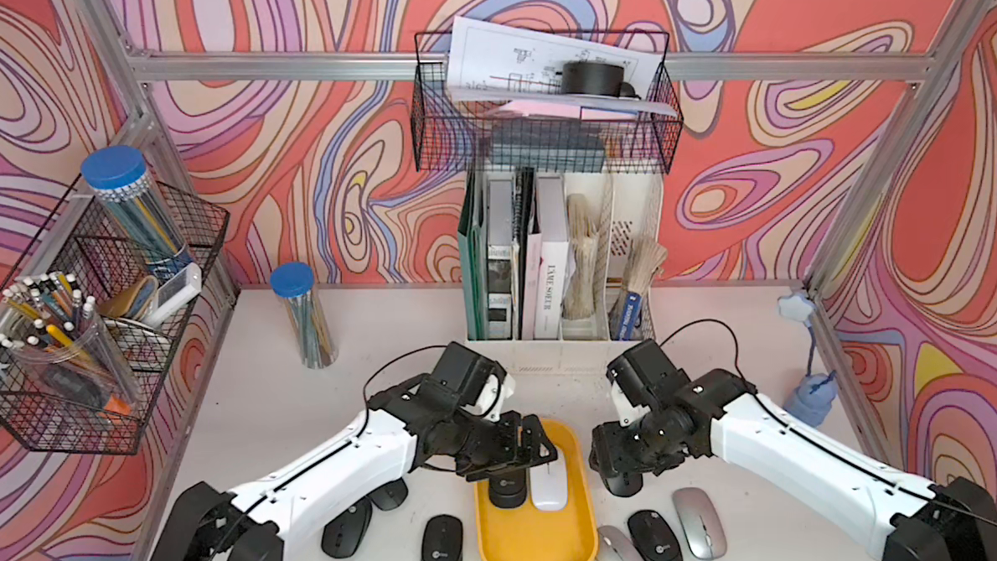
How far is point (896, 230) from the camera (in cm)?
103.9
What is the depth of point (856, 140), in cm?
102.4
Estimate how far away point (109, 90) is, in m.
0.891
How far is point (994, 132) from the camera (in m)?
0.821
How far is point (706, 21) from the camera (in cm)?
89.0
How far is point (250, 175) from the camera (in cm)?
107.4
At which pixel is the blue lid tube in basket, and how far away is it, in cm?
(119, 178), 70.6 cm
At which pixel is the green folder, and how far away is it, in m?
(473, 237), 0.883 m
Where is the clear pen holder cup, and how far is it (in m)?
(54, 325), 0.581 m
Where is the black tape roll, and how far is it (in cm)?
(579, 79), 84.0 cm
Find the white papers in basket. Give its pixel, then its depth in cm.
(484, 58), 86.9 cm
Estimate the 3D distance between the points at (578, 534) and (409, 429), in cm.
41.9
